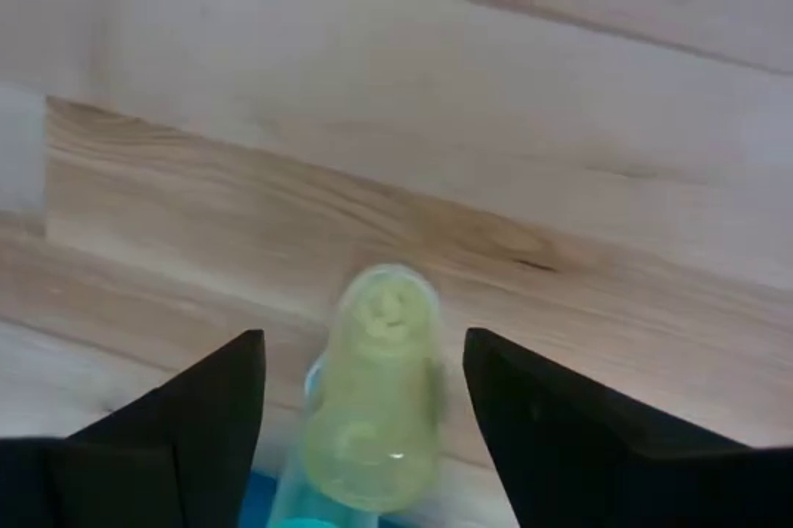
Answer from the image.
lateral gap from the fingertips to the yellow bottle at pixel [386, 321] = 6 millimetres right
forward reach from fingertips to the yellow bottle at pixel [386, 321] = 20 millimetres
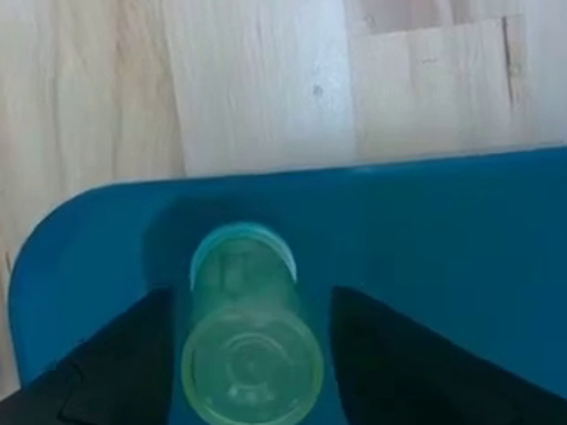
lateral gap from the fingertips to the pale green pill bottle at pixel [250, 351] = 3 millimetres left
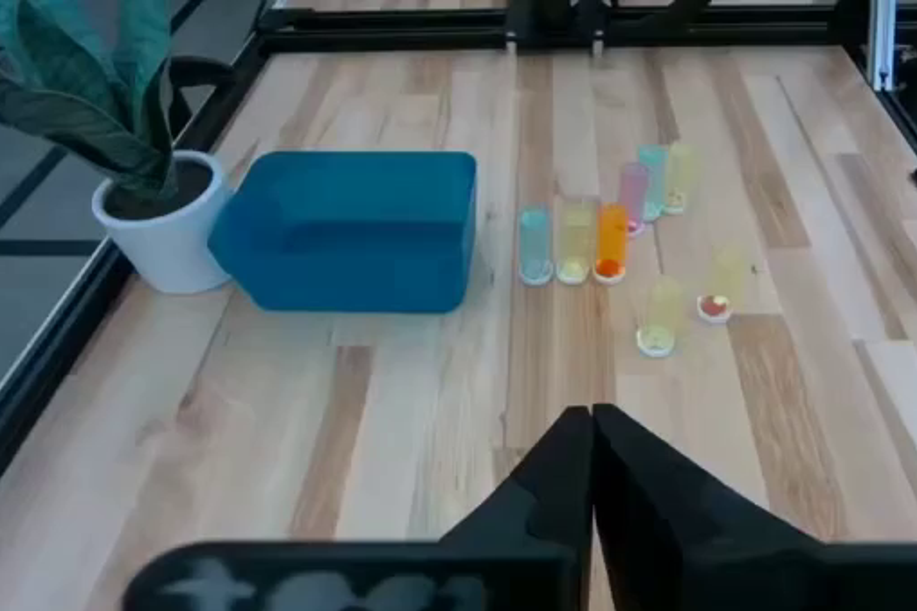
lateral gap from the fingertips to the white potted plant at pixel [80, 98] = 279 millimetres left
